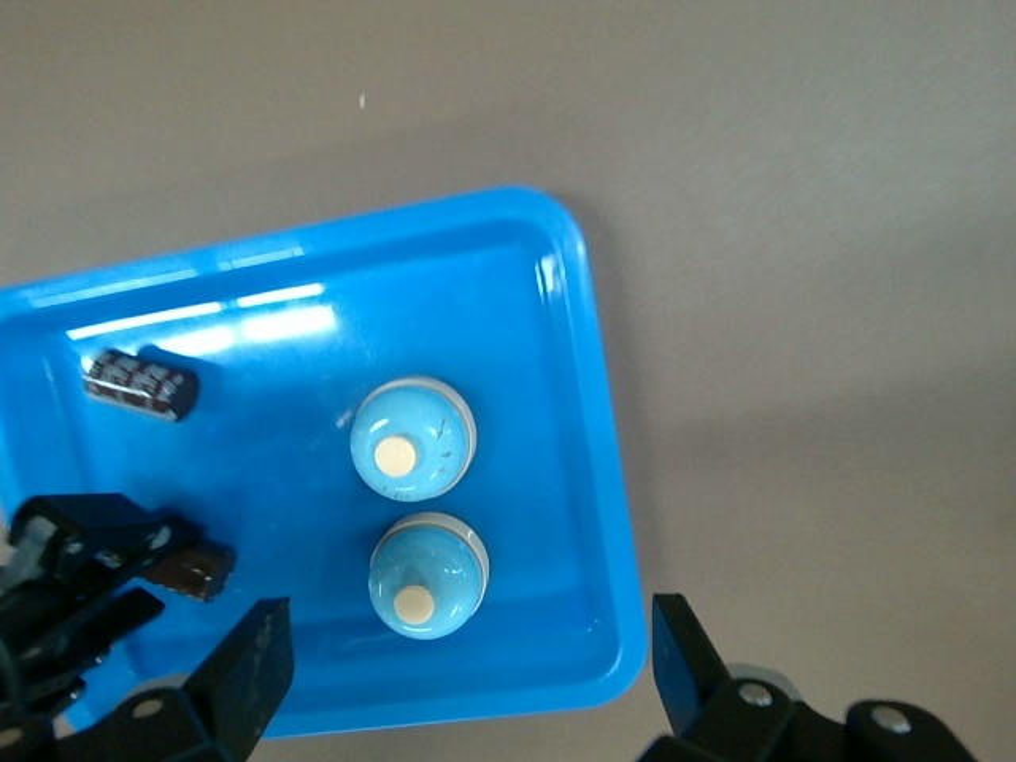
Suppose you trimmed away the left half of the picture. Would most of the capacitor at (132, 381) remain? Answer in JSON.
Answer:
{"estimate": "no"}
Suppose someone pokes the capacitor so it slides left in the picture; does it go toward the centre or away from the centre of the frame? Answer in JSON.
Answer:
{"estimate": "away from the centre"}
